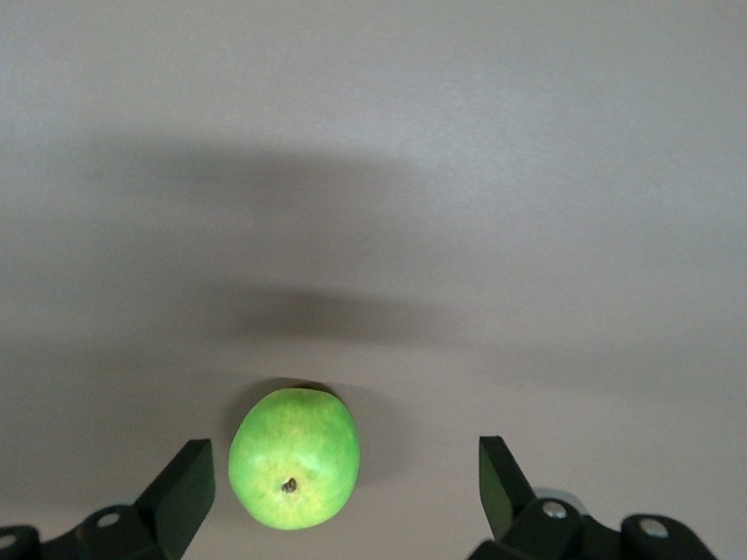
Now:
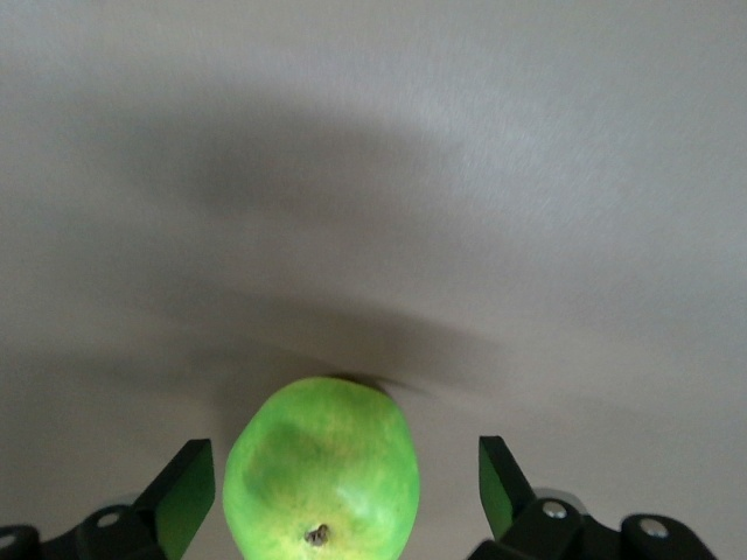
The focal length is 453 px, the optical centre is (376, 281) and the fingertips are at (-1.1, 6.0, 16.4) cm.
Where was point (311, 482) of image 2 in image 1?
[278, 452]
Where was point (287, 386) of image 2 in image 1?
[264, 398]
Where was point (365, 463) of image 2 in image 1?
[311, 436]
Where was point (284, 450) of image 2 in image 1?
[260, 436]
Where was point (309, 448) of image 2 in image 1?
[275, 432]
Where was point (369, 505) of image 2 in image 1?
[316, 461]
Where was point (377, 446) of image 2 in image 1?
[319, 424]
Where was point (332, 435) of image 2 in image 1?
[288, 422]
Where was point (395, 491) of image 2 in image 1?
[333, 451]
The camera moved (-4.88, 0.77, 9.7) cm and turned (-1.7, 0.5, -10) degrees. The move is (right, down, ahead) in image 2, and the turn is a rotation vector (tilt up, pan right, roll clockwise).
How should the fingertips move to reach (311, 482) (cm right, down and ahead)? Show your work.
In image 1: (278, 452)
Lens distortion: small
With the camera's turn undone = (278, 452) rotated by (1.7, -0.5, 10) degrees = (248, 418)
Parallax in y = 418 − 482 = -64 px
Pixels from centre = 418 − 281 = 137 px
Depth = (focal length × move down − pixels from centre × move ahead) / parallax = (453 × 0.77 − 137 × 9.7) / (-64) = (348.81 − 1328.9) / (-64) = -980.09 / (-64) = 15.3 cm
Right of the camera = (x − centre x) × depth / focal length = (311 − 376) × 15.3 / 453 = -2.2 cm
Down from the camera = (y − centre y) × depth / focal length = (482 − 281) × 15.3 / 453 = 6.8 cm
Offset = (right, down, depth) − fingertips = (-2.2, 6.8, 15.3) − (-1.1, 6.0, 16.4) = (-1.1, 0.8, -1.1) cm
Would the fingertips close on that exact spot? yes
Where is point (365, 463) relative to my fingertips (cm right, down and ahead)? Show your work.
In image 1: (311, 436)
Lens distortion: small
With the camera's turn undone = (311, 436) rotated by (1.7, -0.5, 10) degrees = (283, 408)
Parallax in x = 283 − 365 = -82 px
Pixels from centre = 283 − 376 = -93 px
Depth = (focal length × move right − pixels from centre × move ahead) / parallax = (453 × (-4.88) − (-93) × 9.7) / (-82) = (-2210.64 − (-902.1)) / (-82) = -1308.54 / (-82) = 16.0 cm
Right of the camera = (x − centre x) × depth / focal length = (365 − 376) × 16.0 / 453 = -0.4 cm
Down from the camera = (y − centre y) × depth / focal length = (463 − 281) × 16.0 / 453 = 6.4 cm
Offset = (right, down, depth) − fingertips = (-0.4, 6.4, 16.0) − (-1.1, 6.0, 16.4) = (0.7, 0.4, -0.4) cm
Would the fingertips close on that exact spot? yes
